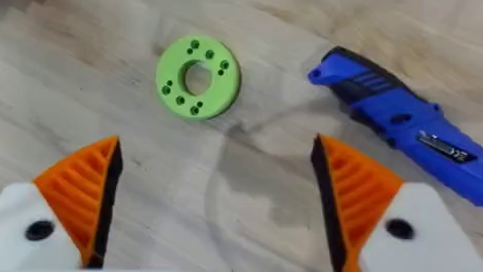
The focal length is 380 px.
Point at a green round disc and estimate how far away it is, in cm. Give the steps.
Location: (193, 49)
Edge pixels: (156, 78), (239, 78)
Apparent size = 239 - 156 = 83 px
True size ≈ 8.9 cm
Distance from the camera = focal length * true size / apparent size = 380 * 8.9 / 83 = 40.7 cm
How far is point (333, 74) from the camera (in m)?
0.35
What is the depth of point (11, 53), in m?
0.46
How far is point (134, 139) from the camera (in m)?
0.43
